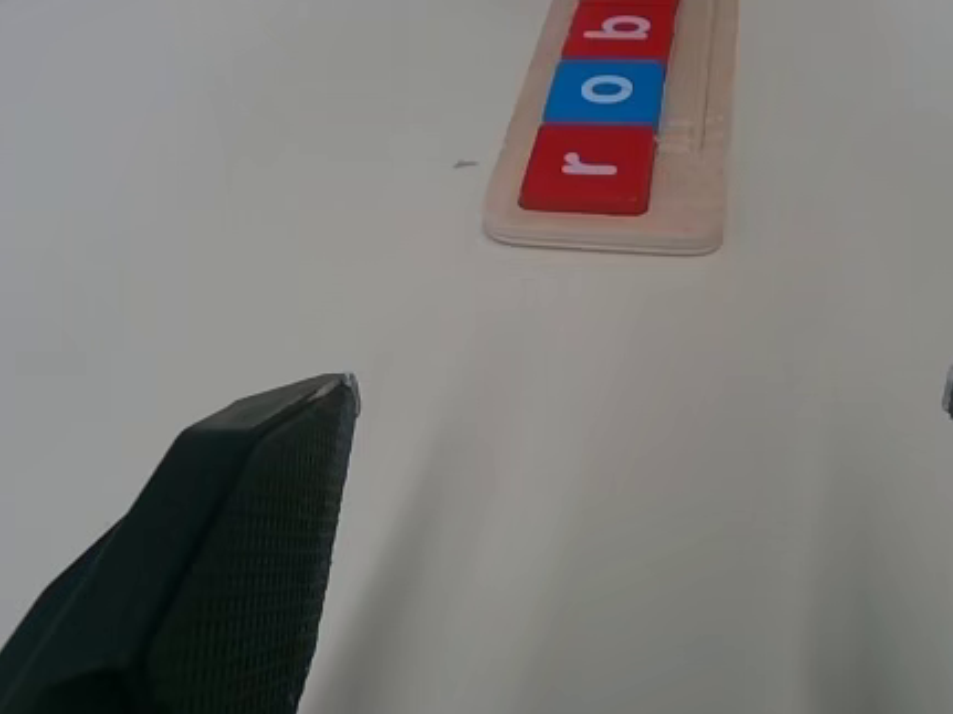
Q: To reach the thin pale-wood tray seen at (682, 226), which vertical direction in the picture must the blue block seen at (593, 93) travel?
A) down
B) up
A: A
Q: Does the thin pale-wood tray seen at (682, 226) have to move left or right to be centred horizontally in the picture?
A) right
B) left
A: B
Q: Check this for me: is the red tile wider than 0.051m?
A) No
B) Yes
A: A
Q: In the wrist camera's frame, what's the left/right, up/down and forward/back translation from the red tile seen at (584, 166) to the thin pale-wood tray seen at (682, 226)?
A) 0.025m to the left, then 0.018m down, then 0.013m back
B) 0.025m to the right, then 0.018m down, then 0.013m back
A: B
